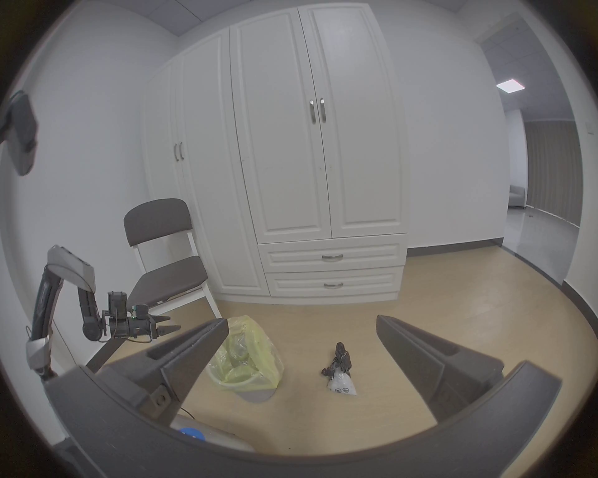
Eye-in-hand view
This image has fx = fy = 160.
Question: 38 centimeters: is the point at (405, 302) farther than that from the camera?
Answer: Yes.

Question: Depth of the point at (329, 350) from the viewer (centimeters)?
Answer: 66.2 centimeters.

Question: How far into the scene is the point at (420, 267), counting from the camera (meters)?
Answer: 1.127 meters.

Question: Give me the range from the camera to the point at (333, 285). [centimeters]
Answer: 89.1 centimeters.

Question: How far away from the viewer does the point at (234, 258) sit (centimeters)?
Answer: 92.9 centimeters.

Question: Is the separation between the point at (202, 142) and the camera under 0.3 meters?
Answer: No.

